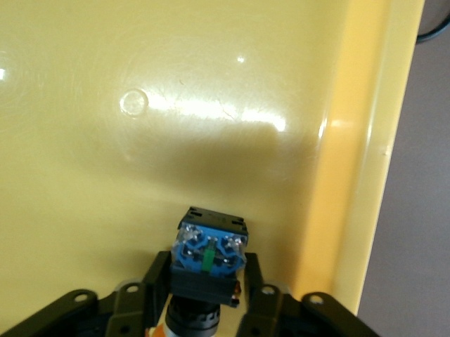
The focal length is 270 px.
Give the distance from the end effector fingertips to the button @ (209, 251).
The button @ (209, 251) is 1.6 inches away.

